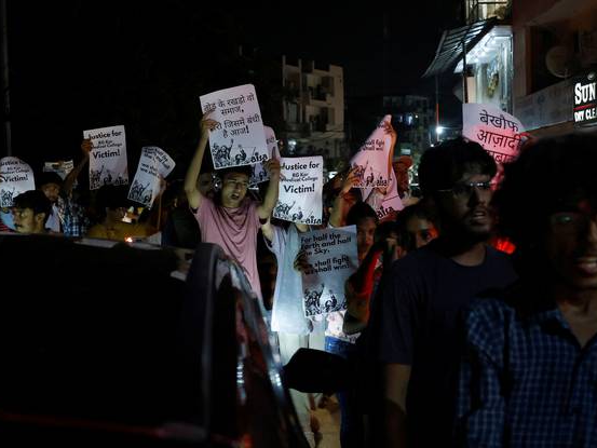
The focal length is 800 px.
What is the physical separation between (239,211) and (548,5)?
638 inches

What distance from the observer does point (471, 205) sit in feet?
10.4

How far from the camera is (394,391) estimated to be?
292 centimetres

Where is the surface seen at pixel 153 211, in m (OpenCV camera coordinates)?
(-1.85, -0.17, 10.25)

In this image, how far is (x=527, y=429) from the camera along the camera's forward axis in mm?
2189

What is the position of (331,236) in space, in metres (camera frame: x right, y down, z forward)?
(0.28, 0.11, 6.67)

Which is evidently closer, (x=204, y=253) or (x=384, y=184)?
(x=204, y=253)

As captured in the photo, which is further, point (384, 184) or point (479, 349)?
point (384, 184)

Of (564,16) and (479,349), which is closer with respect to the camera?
(479,349)

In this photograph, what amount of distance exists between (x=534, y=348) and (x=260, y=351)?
862mm

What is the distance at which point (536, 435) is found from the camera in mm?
2187

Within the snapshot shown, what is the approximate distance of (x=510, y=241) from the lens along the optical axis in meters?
2.52

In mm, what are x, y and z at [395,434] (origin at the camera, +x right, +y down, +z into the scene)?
(345, 749, 2865)

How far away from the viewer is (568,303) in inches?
91.6

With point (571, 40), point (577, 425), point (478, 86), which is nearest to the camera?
point (577, 425)

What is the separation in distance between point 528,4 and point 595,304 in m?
21.0

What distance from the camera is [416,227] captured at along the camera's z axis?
503 cm

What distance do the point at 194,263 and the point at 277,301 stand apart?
461 centimetres

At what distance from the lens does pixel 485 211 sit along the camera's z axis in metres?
3.15

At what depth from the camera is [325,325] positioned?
276 inches

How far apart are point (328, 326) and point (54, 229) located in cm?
469

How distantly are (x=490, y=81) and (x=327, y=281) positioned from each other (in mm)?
22364

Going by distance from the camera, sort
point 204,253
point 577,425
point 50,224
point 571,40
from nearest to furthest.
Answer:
1. point 577,425
2. point 204,253
3. point 50,224
4. point 571,40
